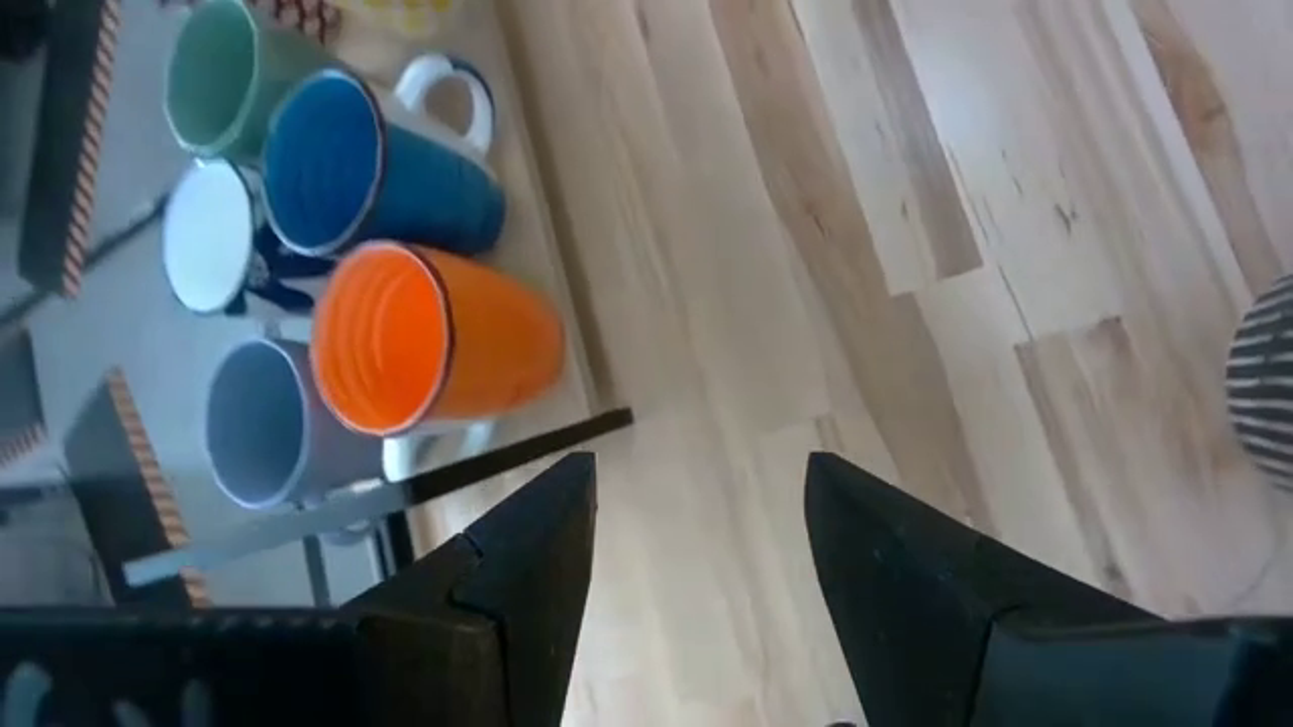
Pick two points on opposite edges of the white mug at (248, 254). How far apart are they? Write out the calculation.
Physical size ≈ 7.2 cm
Edges: (248, 168), (248, 312)
Size in the image = 312 - 168 = 144 px
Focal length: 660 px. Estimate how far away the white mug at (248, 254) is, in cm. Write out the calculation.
Depth = focal length * physical size / size in the image = 660 * 7.2 / 144 = 33.0 cm
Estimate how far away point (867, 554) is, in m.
0.083
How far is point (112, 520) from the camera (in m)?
1.910
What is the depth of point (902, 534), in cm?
7.5
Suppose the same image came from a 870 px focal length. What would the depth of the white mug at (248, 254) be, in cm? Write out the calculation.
Depth = focal length * physical size / size in the image = 870 * 7.2 / 144 = 43.5 cm
